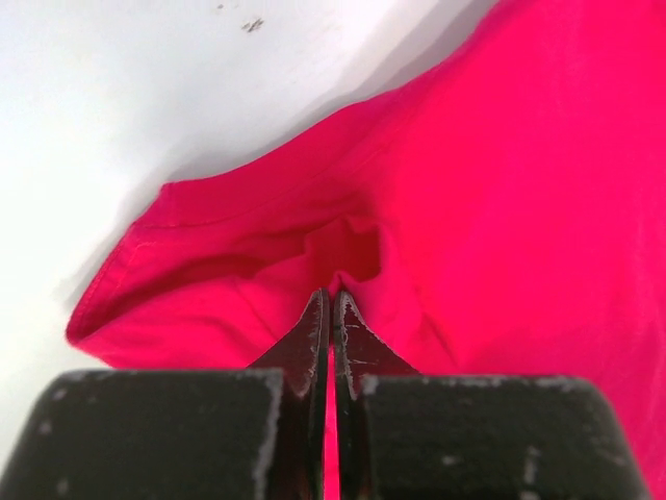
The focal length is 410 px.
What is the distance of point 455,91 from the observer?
0.176 meters

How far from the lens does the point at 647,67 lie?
0.222m

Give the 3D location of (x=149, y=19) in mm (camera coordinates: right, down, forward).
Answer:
(-71, -89, 153)

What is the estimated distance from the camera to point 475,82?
0.177 m

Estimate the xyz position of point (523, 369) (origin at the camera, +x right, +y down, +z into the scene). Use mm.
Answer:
(121, 75, 262)

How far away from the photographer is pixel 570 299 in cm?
25.7

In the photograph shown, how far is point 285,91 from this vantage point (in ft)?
0.572

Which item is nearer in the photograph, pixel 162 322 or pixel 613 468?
pixel 613 468

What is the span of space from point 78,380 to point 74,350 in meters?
0.170

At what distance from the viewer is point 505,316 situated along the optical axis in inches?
9.63

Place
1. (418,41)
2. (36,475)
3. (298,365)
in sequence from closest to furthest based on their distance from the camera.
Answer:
(36,475)
(298,365)
(418,41)

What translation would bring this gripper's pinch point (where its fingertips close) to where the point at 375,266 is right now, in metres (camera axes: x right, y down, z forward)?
(0.021, -0.011, 0.051)

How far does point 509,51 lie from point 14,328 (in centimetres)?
24.0

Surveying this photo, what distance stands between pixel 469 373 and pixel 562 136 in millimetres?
145

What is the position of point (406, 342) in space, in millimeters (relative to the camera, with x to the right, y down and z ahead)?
(38, 49, 224)

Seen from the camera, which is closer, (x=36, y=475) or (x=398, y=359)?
(x=36, y=475)

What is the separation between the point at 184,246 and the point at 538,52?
0.180m

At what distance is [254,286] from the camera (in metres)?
0.179

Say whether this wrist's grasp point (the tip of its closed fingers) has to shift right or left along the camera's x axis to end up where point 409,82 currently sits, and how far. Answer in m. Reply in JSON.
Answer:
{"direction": "right", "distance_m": 0.034}

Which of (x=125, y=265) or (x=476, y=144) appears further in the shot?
(x=476, y=144)

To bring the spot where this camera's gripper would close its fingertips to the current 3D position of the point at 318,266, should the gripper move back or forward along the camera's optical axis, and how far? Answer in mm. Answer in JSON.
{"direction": "forward", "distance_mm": 39}

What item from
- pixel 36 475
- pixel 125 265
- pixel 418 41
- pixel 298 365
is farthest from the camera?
pixel 418 41

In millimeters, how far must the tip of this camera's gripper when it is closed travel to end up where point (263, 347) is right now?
63

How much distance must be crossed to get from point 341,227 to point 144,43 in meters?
0.109

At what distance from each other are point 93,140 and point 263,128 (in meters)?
0.067

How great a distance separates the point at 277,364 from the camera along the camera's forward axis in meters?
0.083

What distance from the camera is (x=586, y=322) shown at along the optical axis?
0.266 m
